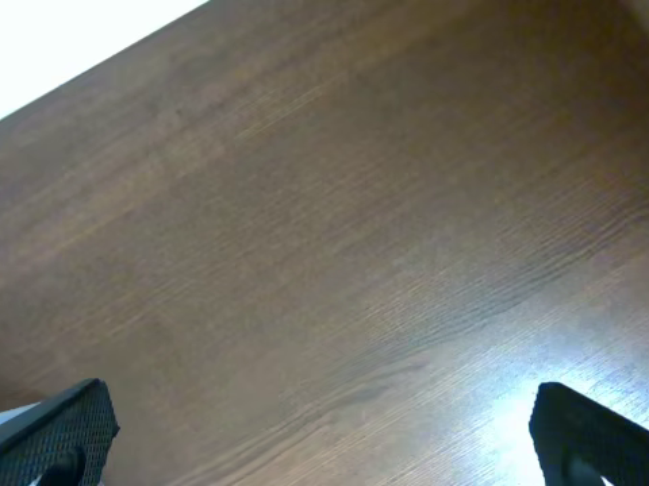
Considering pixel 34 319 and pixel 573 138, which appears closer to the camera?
pixel 34 319

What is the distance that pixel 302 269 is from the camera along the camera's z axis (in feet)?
1.372

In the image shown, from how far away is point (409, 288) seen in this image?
418 mm

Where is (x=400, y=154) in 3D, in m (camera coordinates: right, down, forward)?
(0.075, -0.087, 0.432)

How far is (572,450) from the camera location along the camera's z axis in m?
0.081

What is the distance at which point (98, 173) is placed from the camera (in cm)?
42.5

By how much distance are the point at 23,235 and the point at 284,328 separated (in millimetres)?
269

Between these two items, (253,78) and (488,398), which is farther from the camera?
(253,78)

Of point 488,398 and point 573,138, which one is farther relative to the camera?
point 573,138

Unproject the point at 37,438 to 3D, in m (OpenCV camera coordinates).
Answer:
(-0.047, 0.032, 0.070)

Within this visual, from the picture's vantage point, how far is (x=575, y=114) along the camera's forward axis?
0.440 m

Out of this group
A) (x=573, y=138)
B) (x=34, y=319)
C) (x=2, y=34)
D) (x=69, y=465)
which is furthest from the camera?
(x=573, y=138)

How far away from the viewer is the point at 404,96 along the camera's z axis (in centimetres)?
43.9

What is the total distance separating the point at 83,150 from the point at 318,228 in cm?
24.5

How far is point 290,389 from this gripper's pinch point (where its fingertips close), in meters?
0.328

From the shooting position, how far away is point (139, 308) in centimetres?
41.2

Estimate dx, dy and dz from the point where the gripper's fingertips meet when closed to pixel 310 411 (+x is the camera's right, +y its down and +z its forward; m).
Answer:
(-0.011, 0.121, 0.309)

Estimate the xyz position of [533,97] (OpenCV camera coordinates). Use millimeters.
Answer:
(210, -146, 441)

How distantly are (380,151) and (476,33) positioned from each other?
0.162 meters

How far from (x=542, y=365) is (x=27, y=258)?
500 mm

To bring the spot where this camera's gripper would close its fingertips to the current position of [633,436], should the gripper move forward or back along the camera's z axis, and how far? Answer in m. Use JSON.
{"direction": "back", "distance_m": 0.027}

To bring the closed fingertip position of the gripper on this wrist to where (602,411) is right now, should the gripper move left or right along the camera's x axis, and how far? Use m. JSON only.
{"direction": "right", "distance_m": 0.050}

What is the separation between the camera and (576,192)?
43.1 centimetres

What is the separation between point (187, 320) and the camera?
41.1 cm

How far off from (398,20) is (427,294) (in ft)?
0.919

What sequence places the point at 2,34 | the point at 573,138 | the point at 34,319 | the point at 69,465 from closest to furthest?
the point at 69,465 → the point at 2,34 → the point at 34,319 → the point at 573,138

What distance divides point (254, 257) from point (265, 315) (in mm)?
56
